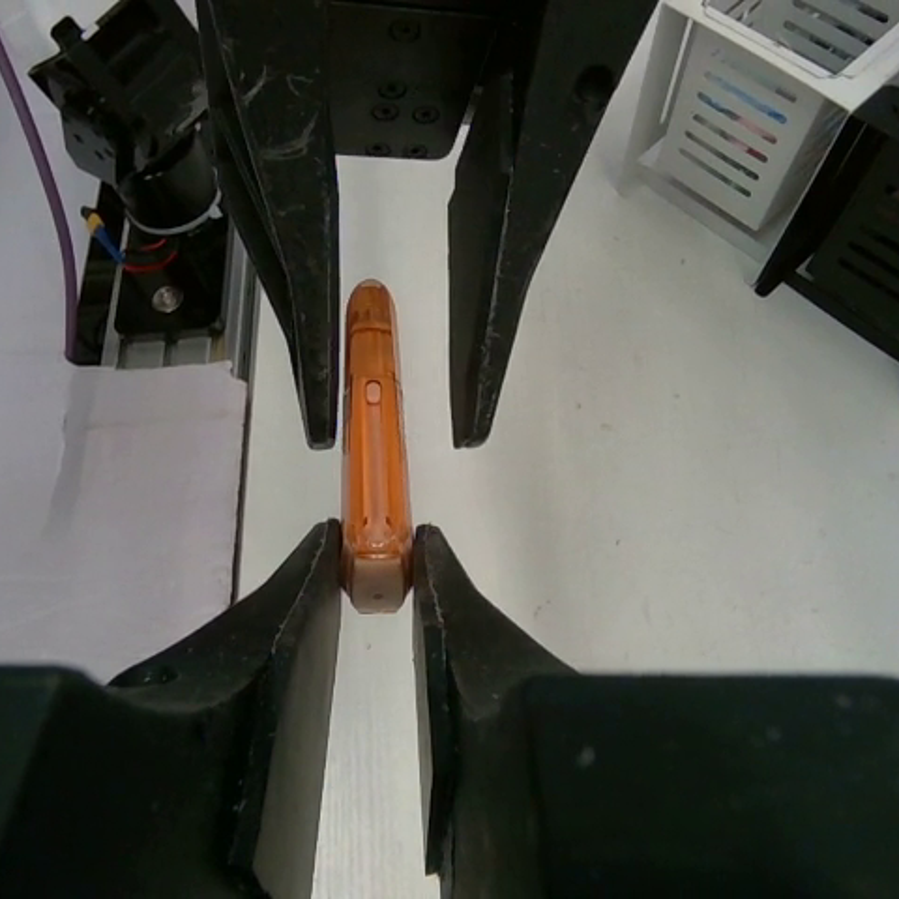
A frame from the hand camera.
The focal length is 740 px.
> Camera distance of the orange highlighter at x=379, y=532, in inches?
~5.2 inches
